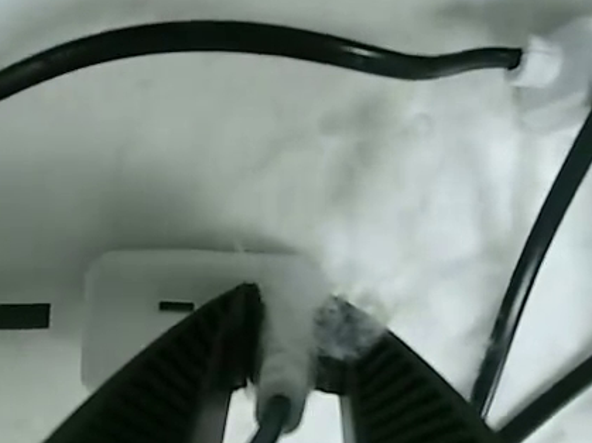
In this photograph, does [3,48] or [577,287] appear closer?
[3,48]

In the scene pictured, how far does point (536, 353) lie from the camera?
5.38 inches

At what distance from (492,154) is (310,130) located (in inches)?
1.44

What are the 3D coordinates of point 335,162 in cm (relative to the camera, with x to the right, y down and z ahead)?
(0.8, -1.1, 12.4)

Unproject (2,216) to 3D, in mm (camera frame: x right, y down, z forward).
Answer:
(-55, -1, 121)

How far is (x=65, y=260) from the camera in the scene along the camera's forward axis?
0.124 meters

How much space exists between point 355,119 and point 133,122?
0.136 feet

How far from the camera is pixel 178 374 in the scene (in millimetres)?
106

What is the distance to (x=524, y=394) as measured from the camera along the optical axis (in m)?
0.138

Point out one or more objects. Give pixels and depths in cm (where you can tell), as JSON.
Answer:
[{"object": "two-prong plug", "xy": [283, 360]}, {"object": "outlet socket", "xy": [141, 322], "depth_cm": 12.7}]

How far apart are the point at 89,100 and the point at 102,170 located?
13 mm

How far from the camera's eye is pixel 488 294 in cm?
13.3

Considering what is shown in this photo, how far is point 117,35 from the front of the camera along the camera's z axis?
0.111 m

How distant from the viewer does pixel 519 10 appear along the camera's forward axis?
121 mm

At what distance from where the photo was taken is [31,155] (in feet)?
0.389

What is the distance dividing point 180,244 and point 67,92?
0.114 ft

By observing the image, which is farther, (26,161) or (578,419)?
(578,419)
